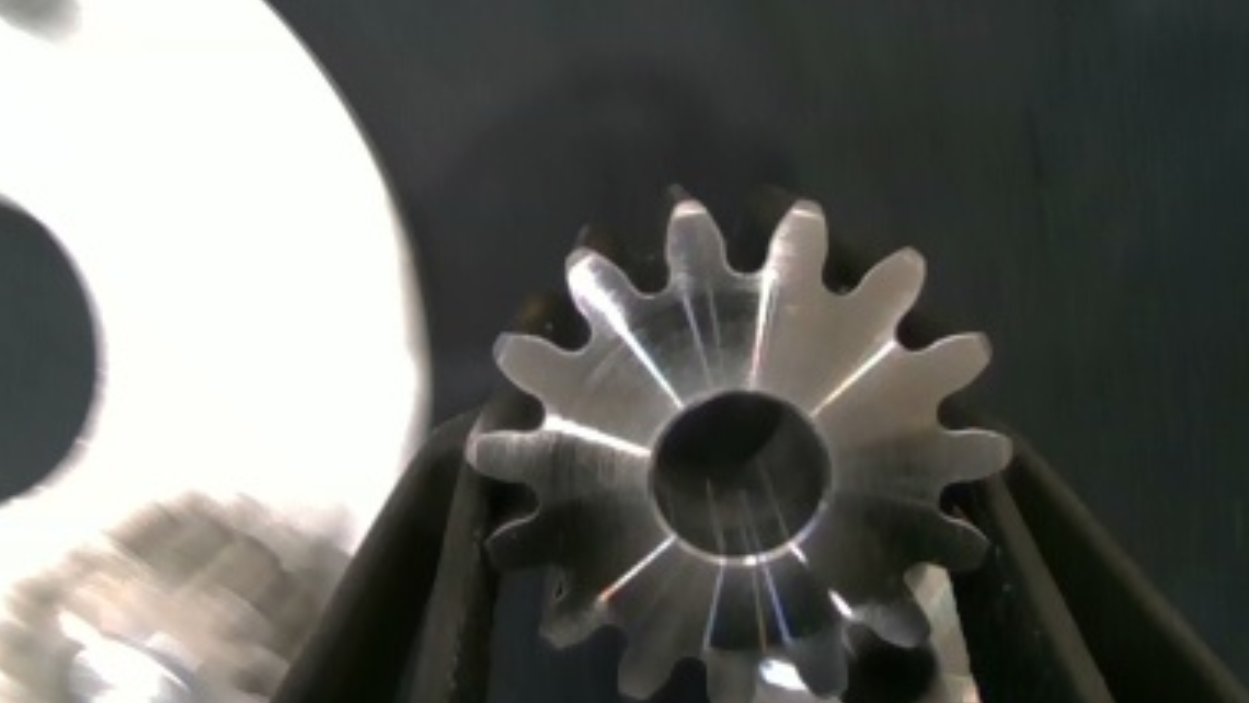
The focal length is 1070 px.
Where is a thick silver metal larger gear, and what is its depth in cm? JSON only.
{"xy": [728, 399], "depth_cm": 9.8}
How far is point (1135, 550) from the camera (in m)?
0.171
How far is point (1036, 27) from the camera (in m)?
0.153
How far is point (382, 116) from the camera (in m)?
0.154
